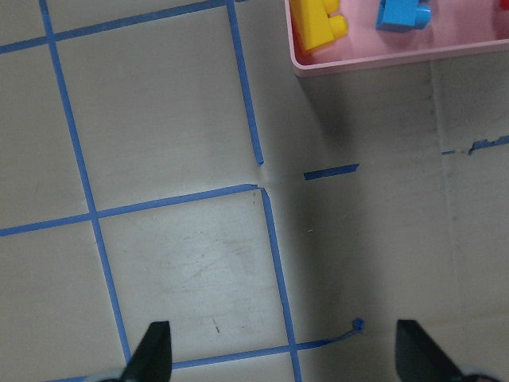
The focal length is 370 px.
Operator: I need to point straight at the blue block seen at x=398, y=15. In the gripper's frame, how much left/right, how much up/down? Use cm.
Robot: You'd move 15.1 cm to the right and 23.1 cm up.
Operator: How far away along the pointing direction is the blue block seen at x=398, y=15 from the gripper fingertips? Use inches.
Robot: Something like 11.7 in.
